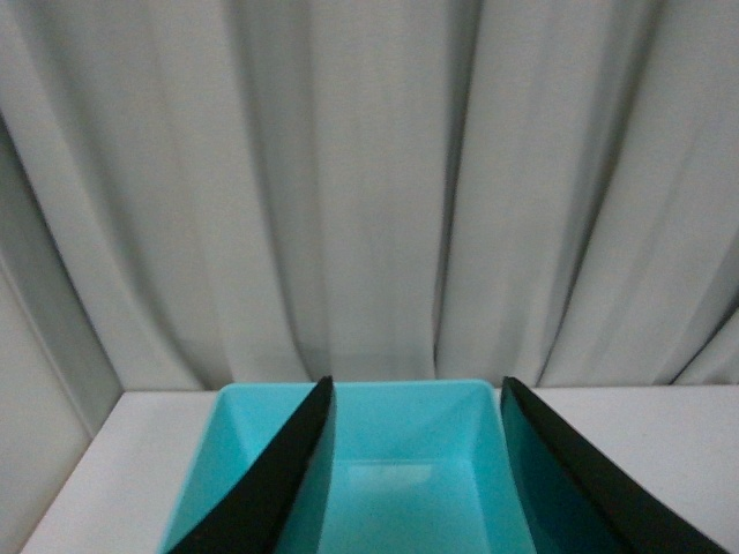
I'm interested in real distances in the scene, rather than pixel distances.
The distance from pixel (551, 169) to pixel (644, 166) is 3 in.
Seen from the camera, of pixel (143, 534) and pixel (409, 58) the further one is pixel (143, 534).
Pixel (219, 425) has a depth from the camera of 15 in.
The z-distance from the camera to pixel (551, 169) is 14 in.
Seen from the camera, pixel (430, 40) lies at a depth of 12 in.
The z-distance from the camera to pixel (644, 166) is 15 in.
